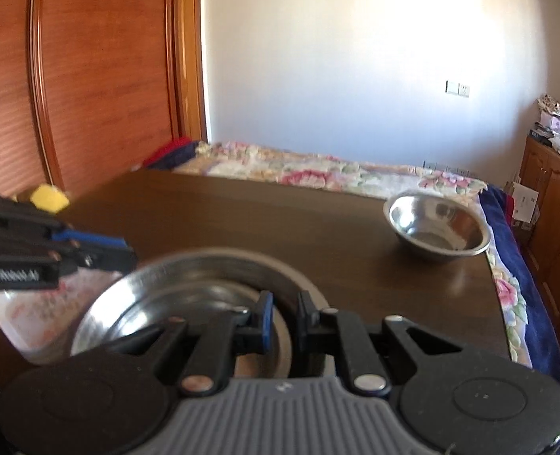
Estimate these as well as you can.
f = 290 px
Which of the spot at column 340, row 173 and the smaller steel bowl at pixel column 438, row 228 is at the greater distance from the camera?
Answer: spot at column 340, row 173
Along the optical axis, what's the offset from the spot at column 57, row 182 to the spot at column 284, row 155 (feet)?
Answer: 2.1
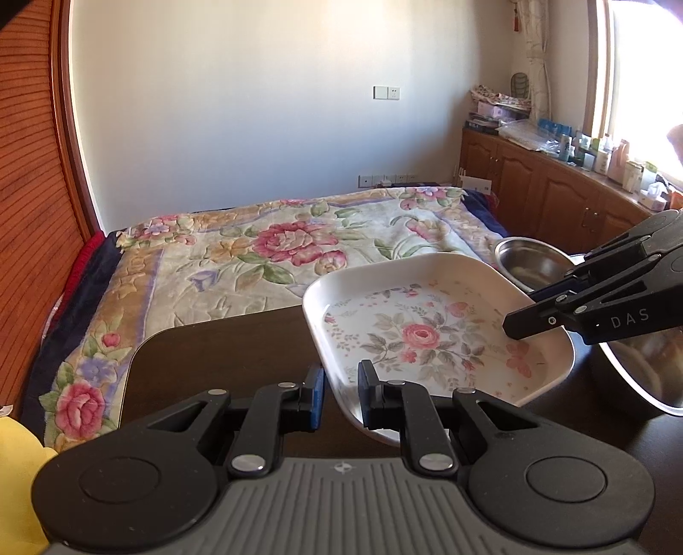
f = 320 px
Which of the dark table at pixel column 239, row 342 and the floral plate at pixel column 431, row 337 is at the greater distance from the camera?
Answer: dark table
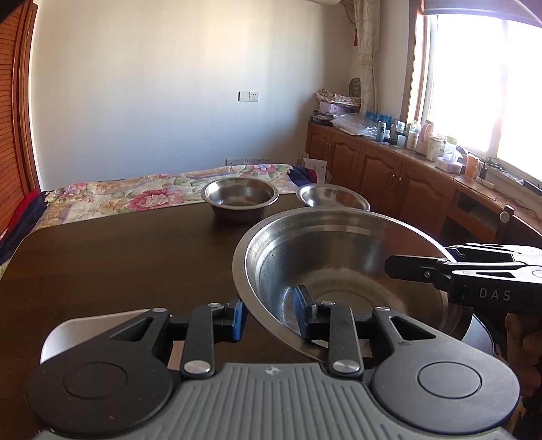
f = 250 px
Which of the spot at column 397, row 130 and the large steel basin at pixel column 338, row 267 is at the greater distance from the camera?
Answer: spot at column 397, row 130
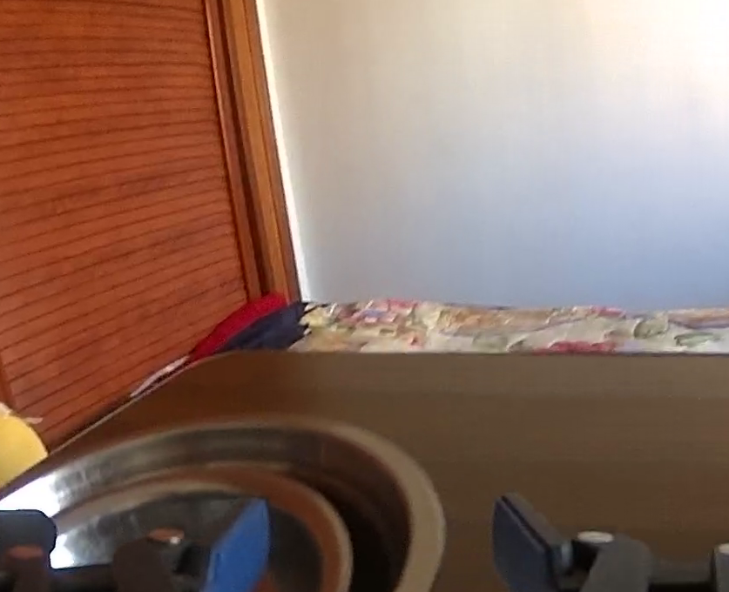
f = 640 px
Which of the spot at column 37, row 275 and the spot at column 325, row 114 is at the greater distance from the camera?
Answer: spot at column 325, row 114
